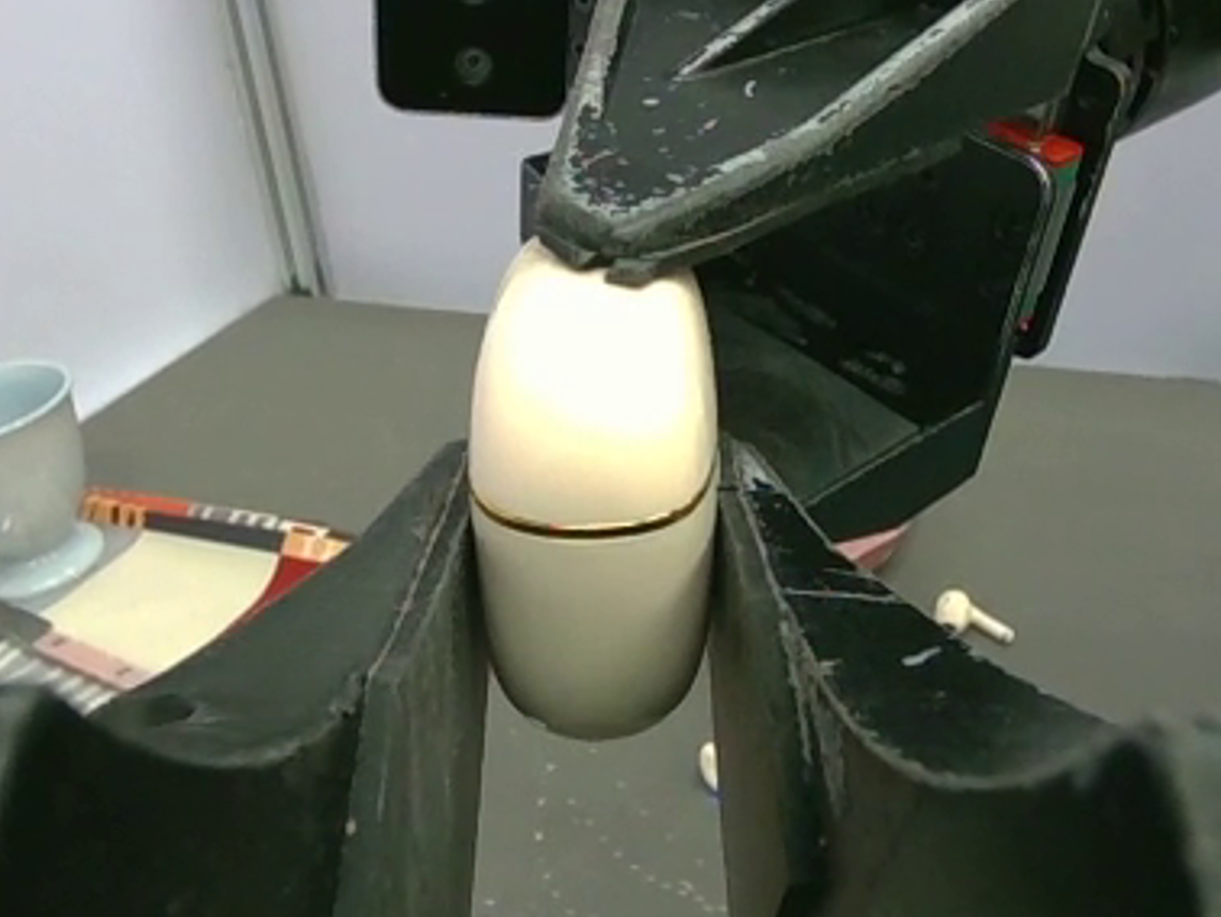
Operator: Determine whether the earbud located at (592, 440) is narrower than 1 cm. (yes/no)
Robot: no
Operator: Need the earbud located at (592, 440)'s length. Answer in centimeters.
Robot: roughly 4.6 cm
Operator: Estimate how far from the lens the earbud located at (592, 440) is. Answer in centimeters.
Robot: roughly 11.5 cm
